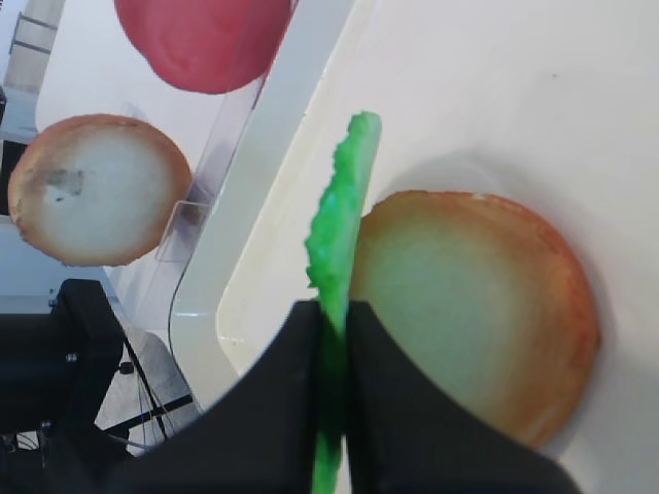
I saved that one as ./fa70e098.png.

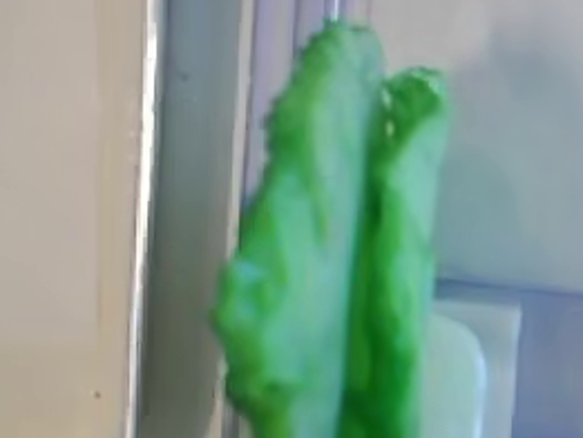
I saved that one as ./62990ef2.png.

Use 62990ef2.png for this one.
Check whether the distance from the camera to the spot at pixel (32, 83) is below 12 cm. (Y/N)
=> N
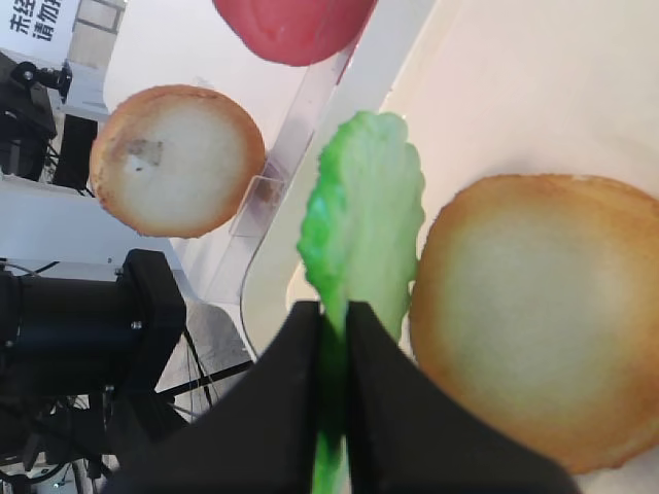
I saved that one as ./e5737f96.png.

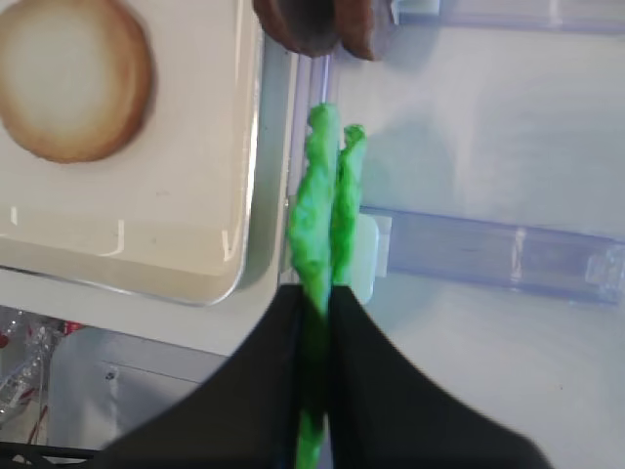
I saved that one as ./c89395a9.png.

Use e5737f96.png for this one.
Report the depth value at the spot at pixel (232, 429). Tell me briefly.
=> Its depth is about 6.7 cm.
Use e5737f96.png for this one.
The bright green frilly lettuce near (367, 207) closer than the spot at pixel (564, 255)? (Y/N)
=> Y
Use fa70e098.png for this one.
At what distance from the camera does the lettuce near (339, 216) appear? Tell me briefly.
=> Depth: 11.6 cm.
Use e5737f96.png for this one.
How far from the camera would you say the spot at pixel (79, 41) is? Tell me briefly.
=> 265.6 cm from the camera.
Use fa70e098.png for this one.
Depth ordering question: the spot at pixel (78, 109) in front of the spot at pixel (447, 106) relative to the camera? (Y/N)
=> N
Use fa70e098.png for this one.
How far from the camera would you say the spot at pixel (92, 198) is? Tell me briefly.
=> About 28.0 cm.
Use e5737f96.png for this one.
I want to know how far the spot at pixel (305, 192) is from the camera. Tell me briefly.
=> It's roughly 26.4 cm from the lens.
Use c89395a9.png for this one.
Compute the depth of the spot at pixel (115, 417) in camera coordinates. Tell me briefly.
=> About 60.2 cm.
